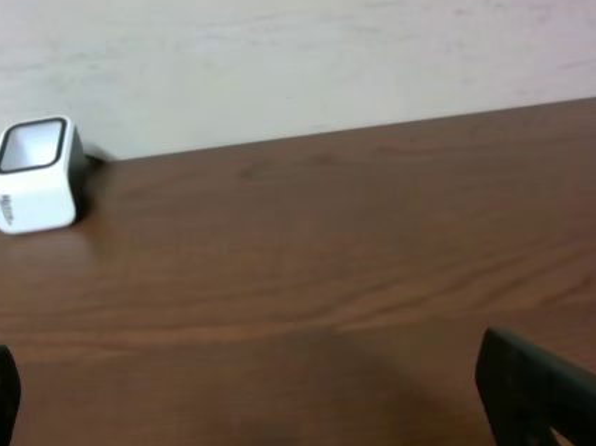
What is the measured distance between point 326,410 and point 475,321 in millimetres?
125

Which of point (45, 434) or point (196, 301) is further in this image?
point (196, 301)

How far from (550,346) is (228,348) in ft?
0.675

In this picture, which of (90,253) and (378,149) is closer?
(90,253)

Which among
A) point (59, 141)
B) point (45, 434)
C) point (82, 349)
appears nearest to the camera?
point (45, 434)

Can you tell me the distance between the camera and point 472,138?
0.575 metres

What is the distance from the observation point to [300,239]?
1.383 ft

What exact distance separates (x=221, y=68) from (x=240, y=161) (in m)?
0.116

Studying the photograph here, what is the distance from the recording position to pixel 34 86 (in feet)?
1.724

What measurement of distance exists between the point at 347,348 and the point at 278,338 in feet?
0.156

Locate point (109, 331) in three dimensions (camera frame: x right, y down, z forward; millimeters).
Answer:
(-144, 83, 335)

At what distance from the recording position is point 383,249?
403mm

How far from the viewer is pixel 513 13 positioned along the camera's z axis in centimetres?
57.5

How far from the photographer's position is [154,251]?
419 millimetres

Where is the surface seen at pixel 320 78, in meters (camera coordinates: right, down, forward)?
(0.027, -0.183, 0.579)

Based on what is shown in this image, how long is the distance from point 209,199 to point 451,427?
1.064 ft

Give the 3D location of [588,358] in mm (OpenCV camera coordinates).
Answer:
(174, 82, 302)

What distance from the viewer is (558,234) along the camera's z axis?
1.337 ft

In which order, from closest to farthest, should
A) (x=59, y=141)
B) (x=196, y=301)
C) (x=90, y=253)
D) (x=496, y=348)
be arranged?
1. (x=496, y=348)
2. (x=196, y=301)
3. (x=90, y=253)
4. (x=59, y=141)

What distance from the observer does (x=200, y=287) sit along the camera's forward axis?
0.373 m

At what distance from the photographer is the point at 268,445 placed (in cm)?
25.8

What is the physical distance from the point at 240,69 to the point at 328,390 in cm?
40.8

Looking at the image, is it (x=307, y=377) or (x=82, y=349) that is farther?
(x=82, y=349)
